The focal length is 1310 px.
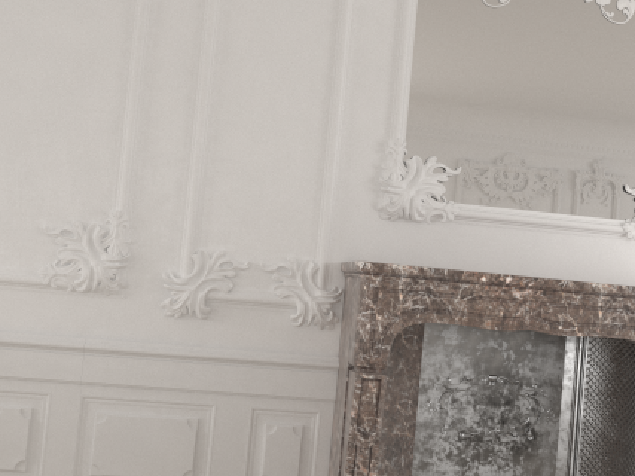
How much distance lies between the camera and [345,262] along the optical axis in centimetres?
578

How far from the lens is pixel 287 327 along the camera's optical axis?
587cm

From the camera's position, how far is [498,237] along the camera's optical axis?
6.00 meters

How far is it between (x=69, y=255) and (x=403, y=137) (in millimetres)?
1563

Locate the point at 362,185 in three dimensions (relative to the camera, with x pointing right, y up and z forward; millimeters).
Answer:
(203, 238, 5933)

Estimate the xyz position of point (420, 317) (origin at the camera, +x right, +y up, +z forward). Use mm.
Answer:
(430, -332, 5477)

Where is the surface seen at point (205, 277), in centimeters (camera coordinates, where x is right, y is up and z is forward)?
(-48, -17, 581)

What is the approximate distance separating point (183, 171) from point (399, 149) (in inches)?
38.0

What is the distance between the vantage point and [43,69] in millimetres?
5774

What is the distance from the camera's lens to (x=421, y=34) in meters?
5.99

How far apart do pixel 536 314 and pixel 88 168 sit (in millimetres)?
2032

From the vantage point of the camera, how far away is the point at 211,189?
5.85m

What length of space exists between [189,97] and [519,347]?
1.90 m

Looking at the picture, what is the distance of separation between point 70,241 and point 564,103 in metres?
2.32

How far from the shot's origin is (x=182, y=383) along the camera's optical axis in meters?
5.78

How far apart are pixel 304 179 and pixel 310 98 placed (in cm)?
36

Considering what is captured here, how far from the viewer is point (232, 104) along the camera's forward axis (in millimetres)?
5869

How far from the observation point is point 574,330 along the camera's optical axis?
5558 millimetres
